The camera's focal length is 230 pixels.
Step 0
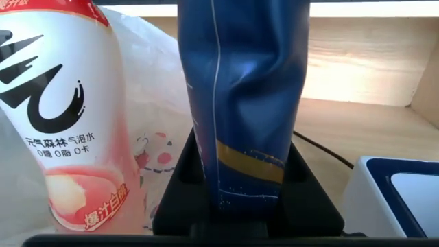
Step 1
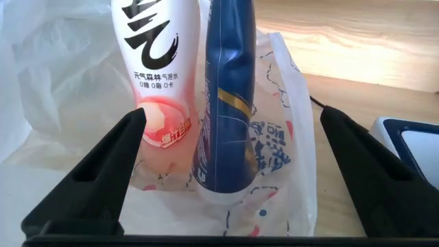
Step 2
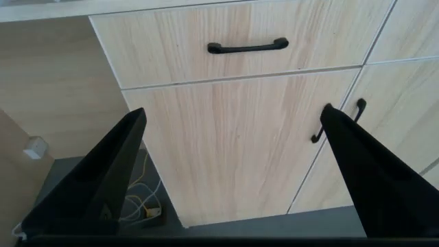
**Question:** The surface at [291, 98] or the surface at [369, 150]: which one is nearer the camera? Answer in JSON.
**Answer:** {"answer": "surface at [369, 150]"}

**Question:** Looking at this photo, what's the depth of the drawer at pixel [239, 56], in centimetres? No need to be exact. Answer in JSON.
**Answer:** {"answer_cm": 38}

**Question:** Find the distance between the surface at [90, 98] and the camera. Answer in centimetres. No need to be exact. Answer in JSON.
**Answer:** {"answer_cm": 104}

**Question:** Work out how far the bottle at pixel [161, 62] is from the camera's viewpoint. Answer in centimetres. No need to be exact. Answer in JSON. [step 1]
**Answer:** {"answer_cm": 17}

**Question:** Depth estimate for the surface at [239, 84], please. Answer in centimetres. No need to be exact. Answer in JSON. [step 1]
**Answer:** {"answer_cm": 12}

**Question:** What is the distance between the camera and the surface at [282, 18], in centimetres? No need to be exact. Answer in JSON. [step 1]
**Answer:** {"answer_cm": 48}

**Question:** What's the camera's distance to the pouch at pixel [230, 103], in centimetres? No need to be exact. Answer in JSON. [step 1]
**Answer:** {"answer_cm": 13}

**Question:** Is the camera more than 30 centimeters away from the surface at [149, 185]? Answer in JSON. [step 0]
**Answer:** {"answer": false}

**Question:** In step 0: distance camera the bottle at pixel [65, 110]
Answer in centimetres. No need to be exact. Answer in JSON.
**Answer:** {"answer_cm": 11}

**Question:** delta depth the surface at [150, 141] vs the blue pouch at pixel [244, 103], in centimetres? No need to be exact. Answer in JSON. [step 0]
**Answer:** {"answer_cm": 23}

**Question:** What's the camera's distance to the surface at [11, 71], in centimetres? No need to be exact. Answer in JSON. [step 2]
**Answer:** {"answer_cm": 88}

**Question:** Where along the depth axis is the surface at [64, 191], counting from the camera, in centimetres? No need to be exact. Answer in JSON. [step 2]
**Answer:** {"answer_cm": 7}

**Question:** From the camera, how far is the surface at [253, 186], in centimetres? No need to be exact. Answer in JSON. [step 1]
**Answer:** {"answer_cm": 20}

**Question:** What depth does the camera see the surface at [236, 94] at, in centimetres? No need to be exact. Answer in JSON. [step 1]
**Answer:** {"answer_cm": 12}

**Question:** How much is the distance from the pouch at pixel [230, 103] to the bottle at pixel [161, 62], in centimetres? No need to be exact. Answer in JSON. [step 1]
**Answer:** {"answer_cm": 7}

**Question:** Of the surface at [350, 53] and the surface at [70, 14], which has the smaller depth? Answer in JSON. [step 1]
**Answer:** {"answer": "surface at [70, 14]"}

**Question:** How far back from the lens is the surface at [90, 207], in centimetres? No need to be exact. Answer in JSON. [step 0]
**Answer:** {"answer_cm": 15}

